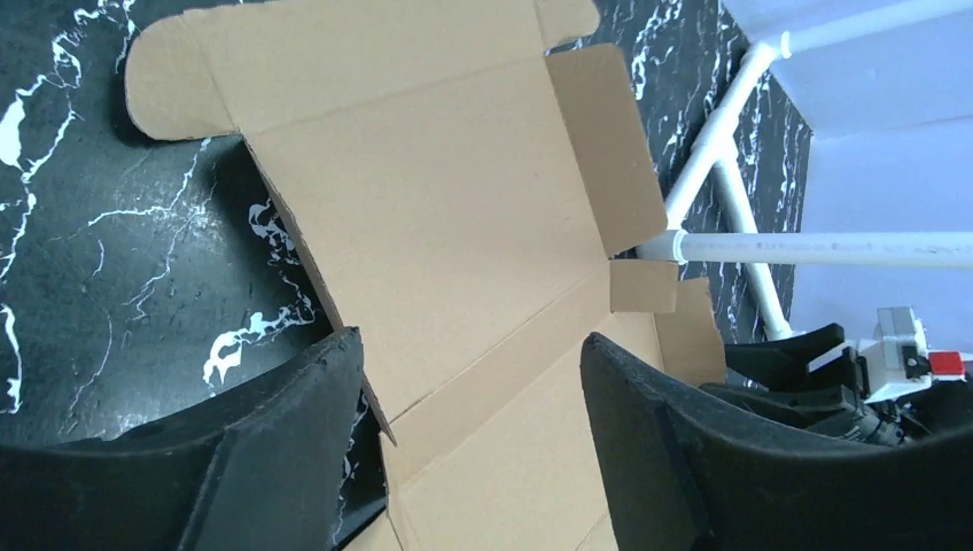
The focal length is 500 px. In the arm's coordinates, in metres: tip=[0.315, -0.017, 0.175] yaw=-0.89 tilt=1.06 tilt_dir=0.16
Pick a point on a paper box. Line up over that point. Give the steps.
Paper box: at (448, 146)
Spot straight below the gripper: (277, 307)
Error right in the picture ≈ 0.114 m
Error up in the picture ≈ 0.104 m
Picture right, in the arm's axes = (cos(yaw), sin(yaw)) = (cos(-0.89), sin(-0.89)) = (0.629, -0.777)
Picture up, in the arm's axes = (-sin(yaw), cos(yaw)) = (0.777, 0.629)
Move = error right * picture right + error up * picture up = 0.114 * (0.629, -0.777) + 0.104 * (0.777, 0.629) = (0.153, -0.023) m
New position = tip + move = (0.315, -0.017) + (0.153, -0.023) = (0.468, -0.040) m
Length of the move = sqrt(0.153^2 + (-0.023)^2) = 0.155 m
Lined up before moving (within 0.02 m)? 0.155 >= 0.02, so no
